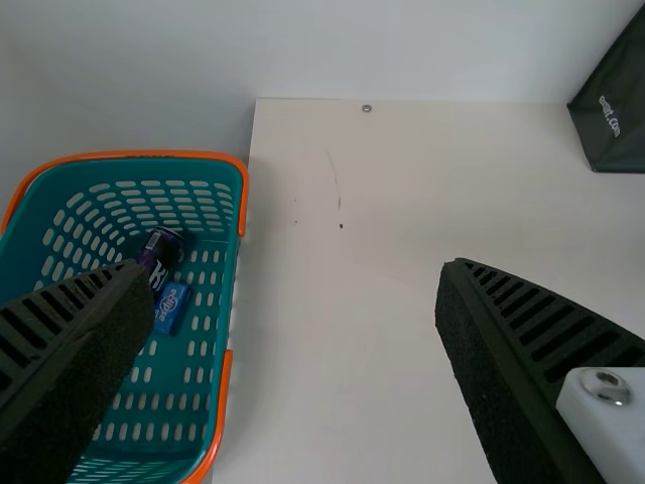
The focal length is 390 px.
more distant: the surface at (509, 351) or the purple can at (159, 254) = the purple can at (159, 254)
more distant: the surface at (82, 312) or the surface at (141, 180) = the surface at (141, 180)
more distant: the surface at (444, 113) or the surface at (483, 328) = the surface at (444, 113)
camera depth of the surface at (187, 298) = 590 millimeters
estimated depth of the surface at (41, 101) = 579 millimeters
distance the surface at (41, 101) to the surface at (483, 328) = 704 millimeters
